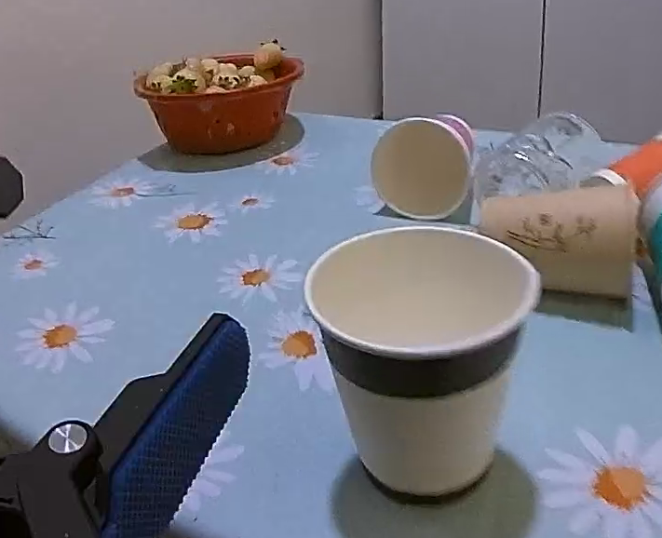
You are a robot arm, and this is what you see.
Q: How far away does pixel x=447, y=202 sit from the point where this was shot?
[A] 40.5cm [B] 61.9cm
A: A
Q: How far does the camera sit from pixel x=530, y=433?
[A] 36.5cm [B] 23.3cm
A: B
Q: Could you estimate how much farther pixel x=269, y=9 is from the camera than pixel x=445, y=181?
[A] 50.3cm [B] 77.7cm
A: B
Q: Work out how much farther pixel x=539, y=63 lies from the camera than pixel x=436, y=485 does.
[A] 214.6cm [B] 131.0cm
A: B
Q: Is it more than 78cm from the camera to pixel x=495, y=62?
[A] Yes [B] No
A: A
